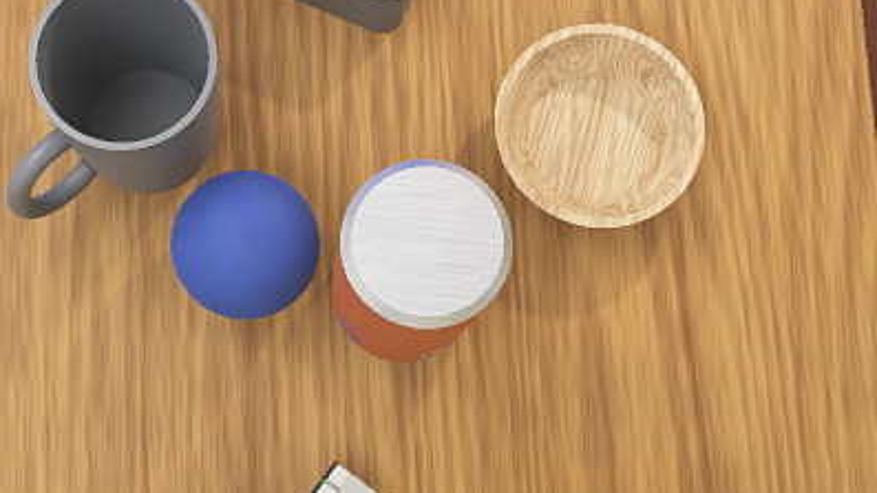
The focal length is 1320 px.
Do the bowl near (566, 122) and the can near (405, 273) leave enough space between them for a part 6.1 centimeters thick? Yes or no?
no
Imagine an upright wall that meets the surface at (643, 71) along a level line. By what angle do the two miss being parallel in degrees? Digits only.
33
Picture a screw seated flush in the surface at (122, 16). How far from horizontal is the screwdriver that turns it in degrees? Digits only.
3
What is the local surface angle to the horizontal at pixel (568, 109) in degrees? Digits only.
0
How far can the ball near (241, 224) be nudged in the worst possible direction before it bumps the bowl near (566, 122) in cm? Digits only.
9.0
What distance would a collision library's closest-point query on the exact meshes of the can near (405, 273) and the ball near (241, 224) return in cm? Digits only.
0.8
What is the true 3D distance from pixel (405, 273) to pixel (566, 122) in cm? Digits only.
17.2
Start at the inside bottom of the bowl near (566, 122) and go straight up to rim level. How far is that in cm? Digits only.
2.3
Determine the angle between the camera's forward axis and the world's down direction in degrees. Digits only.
13
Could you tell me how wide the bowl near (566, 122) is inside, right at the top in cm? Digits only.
8.8
